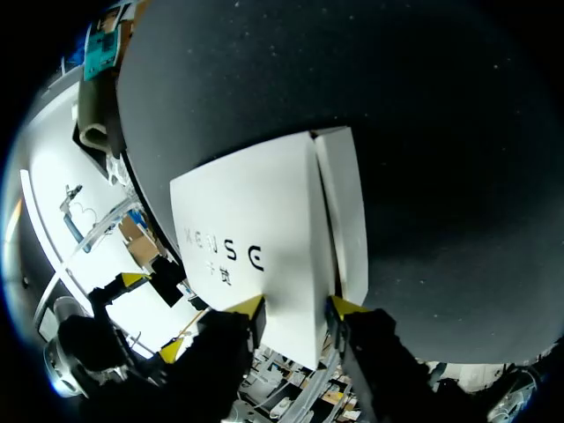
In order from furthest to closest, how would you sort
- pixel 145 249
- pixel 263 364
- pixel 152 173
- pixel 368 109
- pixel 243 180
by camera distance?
1. pixel 263 364
2. pixel 145 249
3. pixel 152 173
4. pixel 243 180
5. pixel 368 109

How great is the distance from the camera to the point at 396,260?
0.392ft

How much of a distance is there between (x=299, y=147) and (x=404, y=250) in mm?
96

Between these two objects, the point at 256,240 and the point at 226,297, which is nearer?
the point at 256,240

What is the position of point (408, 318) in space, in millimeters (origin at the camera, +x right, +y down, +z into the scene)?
(117, 96, 145)

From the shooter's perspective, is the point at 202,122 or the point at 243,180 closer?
the point at 243,180

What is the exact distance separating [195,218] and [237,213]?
0.239 feet

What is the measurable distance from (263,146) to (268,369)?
4.326 m

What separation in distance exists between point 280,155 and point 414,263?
115mm

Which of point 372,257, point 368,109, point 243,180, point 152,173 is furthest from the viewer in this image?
point 152,173

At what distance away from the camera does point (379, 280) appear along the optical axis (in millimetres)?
140

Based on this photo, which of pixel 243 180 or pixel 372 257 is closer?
pixel 243 180

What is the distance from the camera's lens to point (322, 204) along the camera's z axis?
0.086m

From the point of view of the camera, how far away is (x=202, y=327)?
0.218 ft

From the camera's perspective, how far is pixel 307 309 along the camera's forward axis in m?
0.092

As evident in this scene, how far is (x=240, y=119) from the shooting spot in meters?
0.124

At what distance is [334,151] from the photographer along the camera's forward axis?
0.262 feet

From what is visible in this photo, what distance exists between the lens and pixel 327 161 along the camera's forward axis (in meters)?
0.077

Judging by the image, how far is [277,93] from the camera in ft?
0.316

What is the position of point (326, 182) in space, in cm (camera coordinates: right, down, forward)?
(1.5, -1.9, 8.2)

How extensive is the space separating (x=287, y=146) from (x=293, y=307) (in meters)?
0.085

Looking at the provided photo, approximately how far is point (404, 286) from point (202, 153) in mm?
239

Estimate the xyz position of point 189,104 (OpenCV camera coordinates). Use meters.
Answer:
(-0.112, -0.129, 0.143)
